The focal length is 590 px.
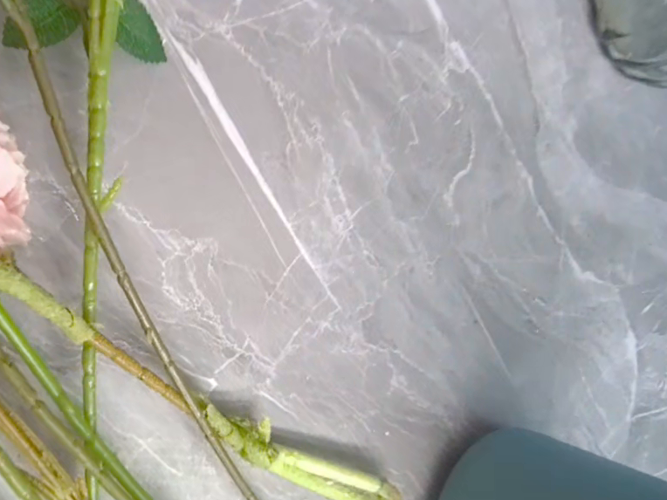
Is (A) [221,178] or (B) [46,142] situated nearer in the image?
(B) [46,142]

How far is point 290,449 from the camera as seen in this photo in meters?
0.254

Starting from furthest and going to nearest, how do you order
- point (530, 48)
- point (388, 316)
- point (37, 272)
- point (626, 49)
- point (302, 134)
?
point (626, 49) > point (530, 48) > point (388, 316) > point (302, 134) > point (37, 272)

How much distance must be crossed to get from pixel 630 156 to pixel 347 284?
0.745ft

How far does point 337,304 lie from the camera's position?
0.912 feet

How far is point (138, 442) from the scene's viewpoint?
21.7 centimetres

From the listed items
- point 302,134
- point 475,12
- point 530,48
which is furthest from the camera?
point 530,48

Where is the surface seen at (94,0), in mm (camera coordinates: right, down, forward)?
(-78, -78, 181)

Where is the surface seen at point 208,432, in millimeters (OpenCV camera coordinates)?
(-48, 65, 219)

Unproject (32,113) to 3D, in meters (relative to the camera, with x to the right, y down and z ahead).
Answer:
(-0.105, -0.046, 0.186)

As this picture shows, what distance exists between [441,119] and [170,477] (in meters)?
0.205

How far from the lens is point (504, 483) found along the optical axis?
0.983ft

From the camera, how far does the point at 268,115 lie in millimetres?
250

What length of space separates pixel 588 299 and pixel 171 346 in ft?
0.879

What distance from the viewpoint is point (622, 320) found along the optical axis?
1.382 ft

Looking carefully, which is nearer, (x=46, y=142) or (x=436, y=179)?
(x=46, y=142)

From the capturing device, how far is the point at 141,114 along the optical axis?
0.214 m

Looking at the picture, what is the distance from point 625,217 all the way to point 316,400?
0.798 feet

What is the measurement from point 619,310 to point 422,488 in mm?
177

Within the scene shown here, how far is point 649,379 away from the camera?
1.451 feet

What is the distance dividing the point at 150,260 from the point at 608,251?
29.5 centimetres

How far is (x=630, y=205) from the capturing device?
42.2 cm
